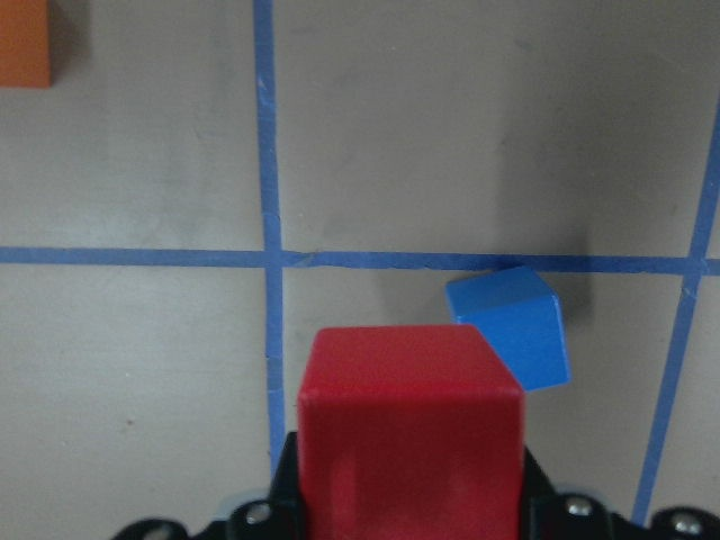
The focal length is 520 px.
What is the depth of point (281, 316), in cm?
30.8
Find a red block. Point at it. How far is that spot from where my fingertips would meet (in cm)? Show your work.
Where the fingertips would meet: at (401, 461), depth ≈ 16.0 cm
Red block: at (411, 410), depth ≈ 11.4 cm
Ahead = object depth - fingertip depth = 11.4 - 16.0 = -4.6 cm
Right of the fingertips ≈ -0.1 cm
Down from the fingertips ≈ -2.8 cm
Straight-line distance = sqrt(ahead^2 + right^2 + down^2) = sqrt((-4.6)^2 + (-0.1)^2 + (-2.8)^2) = 5.4 cm
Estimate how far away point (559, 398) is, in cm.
32.1
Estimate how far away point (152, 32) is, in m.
0.264
